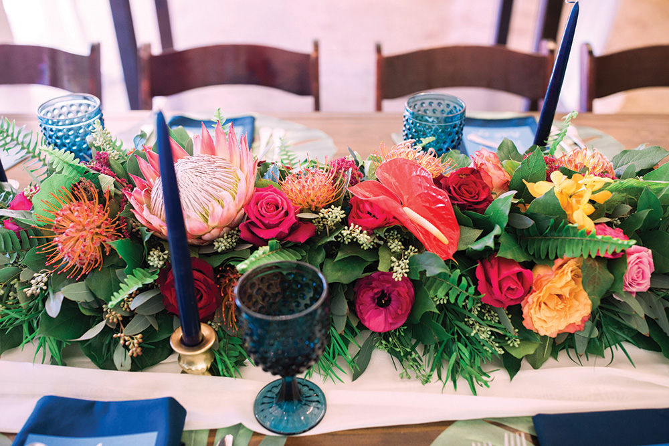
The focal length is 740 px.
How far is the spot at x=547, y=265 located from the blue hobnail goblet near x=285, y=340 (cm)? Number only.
31.3
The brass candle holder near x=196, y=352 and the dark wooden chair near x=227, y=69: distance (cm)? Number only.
102.1
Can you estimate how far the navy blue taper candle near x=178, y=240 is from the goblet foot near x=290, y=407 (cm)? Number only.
22.3
